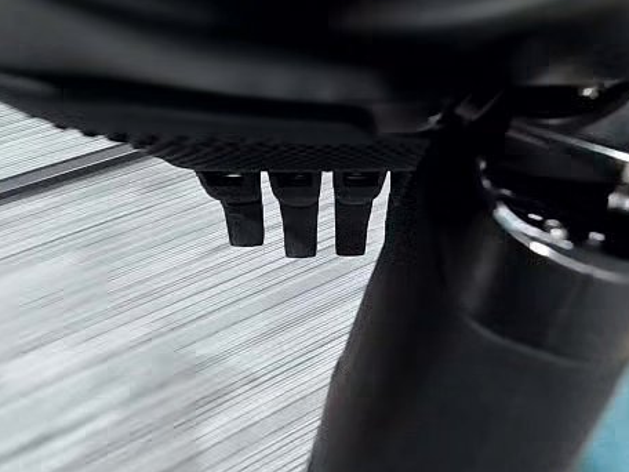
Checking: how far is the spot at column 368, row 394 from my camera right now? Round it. 3 inches.
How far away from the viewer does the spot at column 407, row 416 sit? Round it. 3 inches.
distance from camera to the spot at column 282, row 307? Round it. 23 inches.
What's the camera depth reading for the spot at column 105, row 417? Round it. 22 inches.
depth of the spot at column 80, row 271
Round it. 23 inches.
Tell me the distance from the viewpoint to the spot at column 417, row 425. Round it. 3 inches.
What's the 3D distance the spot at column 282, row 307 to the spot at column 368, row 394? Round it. 20 inches.
